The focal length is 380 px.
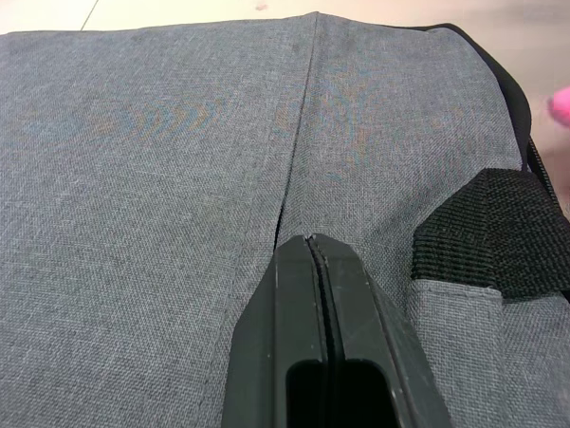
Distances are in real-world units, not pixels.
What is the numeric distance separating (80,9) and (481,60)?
1.103ft

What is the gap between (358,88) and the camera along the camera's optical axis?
5.86 inches

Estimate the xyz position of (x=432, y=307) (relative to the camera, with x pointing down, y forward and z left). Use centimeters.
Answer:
(2.2, 8.9, -3.5)

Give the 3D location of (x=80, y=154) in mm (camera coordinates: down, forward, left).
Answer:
(-22, 135, 75)

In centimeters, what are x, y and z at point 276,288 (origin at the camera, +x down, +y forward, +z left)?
(1.4, 7.0, 0.2)

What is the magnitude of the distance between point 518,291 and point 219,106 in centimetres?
11.5

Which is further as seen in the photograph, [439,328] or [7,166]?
[7,166]

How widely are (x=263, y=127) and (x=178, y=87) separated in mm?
50

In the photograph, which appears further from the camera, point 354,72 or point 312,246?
point 354,72

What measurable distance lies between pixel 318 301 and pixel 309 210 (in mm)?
48

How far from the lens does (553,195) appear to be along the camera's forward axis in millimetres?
135

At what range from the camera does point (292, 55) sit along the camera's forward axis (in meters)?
0.161

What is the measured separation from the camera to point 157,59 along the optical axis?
0.175 m

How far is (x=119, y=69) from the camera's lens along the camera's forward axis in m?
0.175

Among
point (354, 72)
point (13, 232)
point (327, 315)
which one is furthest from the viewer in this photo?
point (354, 72)

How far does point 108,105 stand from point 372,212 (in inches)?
4.63

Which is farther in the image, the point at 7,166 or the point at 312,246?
the point at 7,166

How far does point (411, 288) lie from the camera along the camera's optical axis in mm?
95

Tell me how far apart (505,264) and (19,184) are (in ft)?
0.509

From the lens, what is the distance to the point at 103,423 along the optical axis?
0.079 metres

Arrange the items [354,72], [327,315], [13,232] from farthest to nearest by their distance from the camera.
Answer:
[354,72] → [13,232] → [327,315]

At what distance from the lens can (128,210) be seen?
0.374ft

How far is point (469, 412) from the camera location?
75mm
